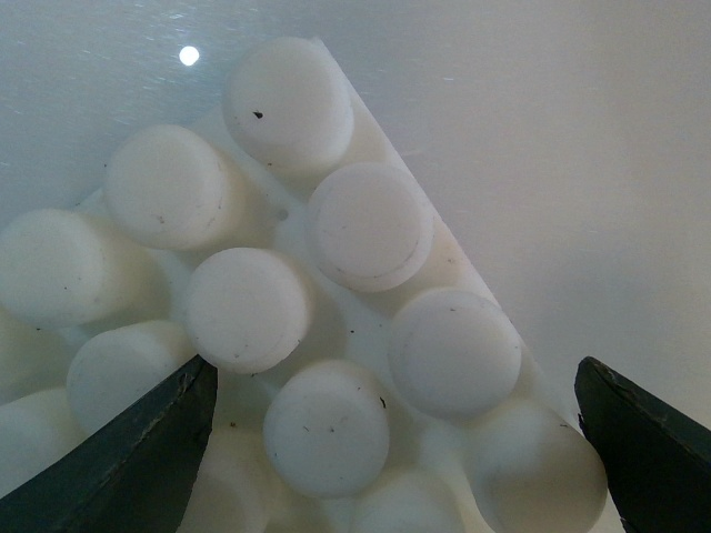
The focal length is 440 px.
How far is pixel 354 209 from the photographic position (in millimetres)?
87

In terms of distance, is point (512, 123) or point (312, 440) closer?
point (312, 440)

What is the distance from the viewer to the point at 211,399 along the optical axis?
0.323ft

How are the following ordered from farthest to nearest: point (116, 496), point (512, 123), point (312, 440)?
point (512, 123)
point (312, 440)
point (116, 496)

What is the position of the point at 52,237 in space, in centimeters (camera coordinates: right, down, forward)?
(-6.4, -0.7, 9.2)

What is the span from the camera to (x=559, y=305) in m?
0.115

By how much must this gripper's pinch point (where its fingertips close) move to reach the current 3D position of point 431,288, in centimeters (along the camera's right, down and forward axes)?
(1.0, -1.9, 0.1)

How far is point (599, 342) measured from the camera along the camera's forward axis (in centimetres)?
11.4

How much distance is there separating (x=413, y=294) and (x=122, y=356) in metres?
0.065

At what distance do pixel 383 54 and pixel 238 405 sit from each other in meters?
0.096

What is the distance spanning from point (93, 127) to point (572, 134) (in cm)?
12.8

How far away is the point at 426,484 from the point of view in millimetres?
98

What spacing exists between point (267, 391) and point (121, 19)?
106mm

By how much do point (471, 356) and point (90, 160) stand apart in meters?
0.111

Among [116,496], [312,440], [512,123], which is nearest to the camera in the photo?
[116,496]

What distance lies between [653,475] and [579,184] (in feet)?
0.230

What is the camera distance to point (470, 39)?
114mm

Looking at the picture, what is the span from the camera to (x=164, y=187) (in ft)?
0.293

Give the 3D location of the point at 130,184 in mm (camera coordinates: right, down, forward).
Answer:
(-46, -18, 89)

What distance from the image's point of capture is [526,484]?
0.084 meters

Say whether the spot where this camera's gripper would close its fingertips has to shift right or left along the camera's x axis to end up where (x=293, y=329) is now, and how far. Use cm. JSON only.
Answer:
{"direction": "left", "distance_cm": 2.0}

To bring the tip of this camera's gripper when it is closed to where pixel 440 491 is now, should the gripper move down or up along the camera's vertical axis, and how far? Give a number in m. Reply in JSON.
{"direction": "down", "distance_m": 0.027}

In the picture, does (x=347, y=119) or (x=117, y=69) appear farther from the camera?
(x=117, y=69)

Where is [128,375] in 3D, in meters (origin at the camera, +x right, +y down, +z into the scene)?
(-0.048, 0.022, 0.094)

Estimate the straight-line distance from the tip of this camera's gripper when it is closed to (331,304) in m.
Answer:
0.020

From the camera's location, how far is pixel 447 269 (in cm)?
10.1

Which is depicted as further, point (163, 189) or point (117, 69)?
point (117, 69)
